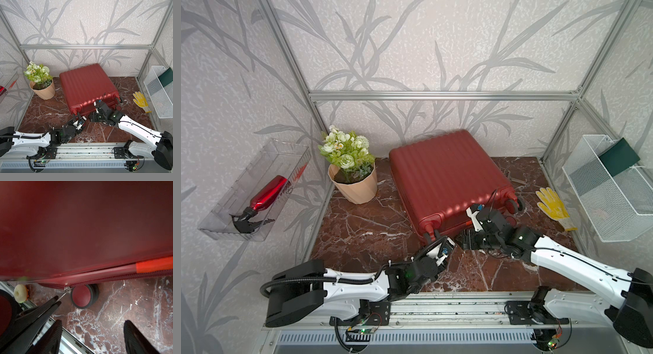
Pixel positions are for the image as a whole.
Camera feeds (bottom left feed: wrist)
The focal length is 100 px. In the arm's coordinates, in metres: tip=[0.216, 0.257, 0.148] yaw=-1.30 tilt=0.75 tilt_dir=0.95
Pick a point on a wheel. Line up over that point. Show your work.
Wheel: at (82, 295)
Going straight down, the gripper lands at: (124, 298)
Gap right in the image ≈ -0.085 m
Gap up in the image ≈ 0.005 m
Image right, in the arm's axes = (cos(yaw), sin(yaw)) = (cos(-1.30), sin(-1.30)) = (0.267, -0.964)
Image up, in the arm's axes = (-sin(yaw), cos(yaw)) = (0.964, 0.267)
Move = gap right * image right + gap up * image up = -0.085 * (0.267, -0.964) + 0.005 * (0.964, 0.267) = (-0.018, 0.083) m
New position = tip + move = (0.216, 0.257) + (-0.018, 0.083) = (0.198, 0.340) m
Length of the move = sqrt((-0.018)^2 + 0.083^2) = 0.085 m
Lined up before the move (within 0.02 m)? 0.085 >= 0.02, so no
